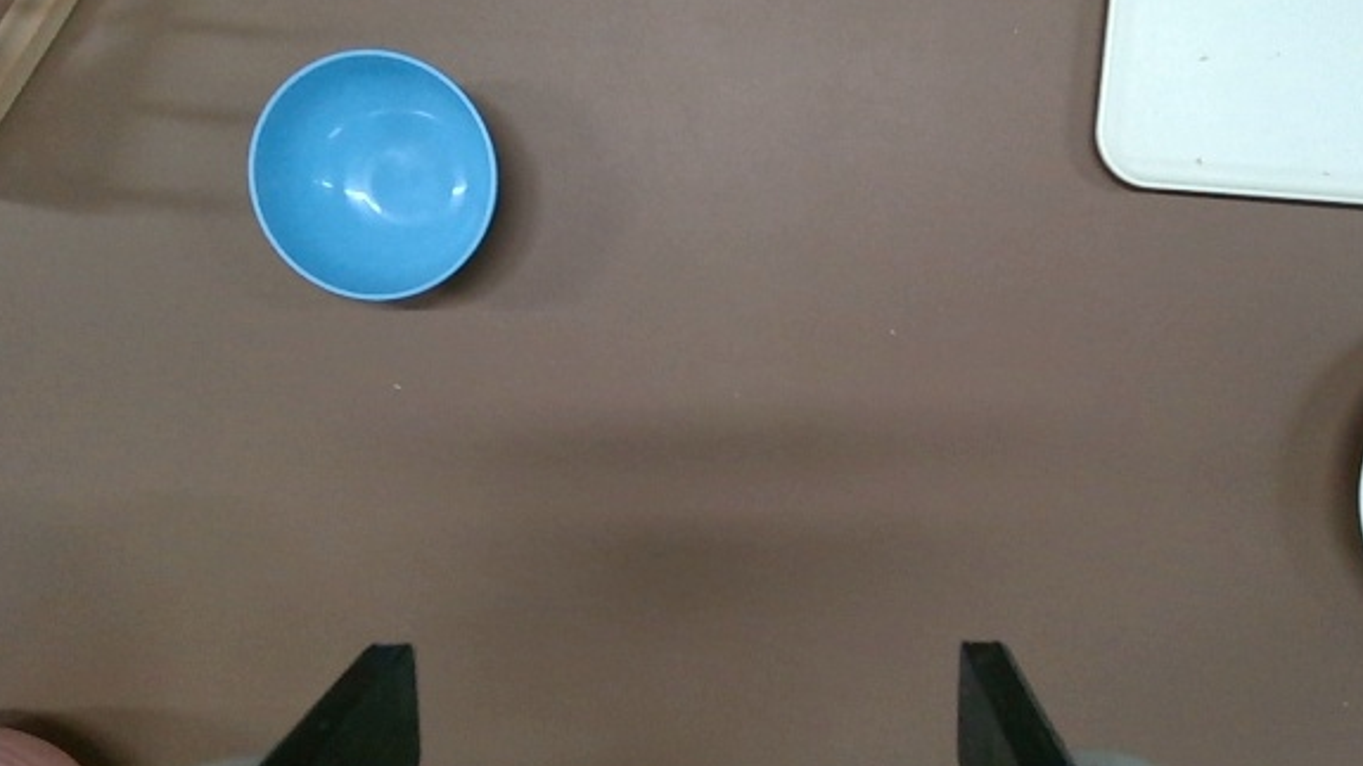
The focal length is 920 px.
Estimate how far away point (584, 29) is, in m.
0.539
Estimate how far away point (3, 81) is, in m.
0.523
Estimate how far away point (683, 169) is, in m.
0.547
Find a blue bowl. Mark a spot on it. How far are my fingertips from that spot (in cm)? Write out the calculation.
Where the fingertips would meet: pixel (691, 661), depth ≈ 16.4 cm
Blue bowl: pixel (370, 167), depth ≈ 53.5 cm
Ahead = object depth − fingertip depth = 53.5 − 16.4 = 37.1 cm
Right of the fingertips ≈ -21.1 cm
Down from the fingertips ≈ -14.8 cm
Distance = √(ahead² + right² + down²) = √(37.1² + (-21.1)² + (-14.8)²) = 45.2 cm
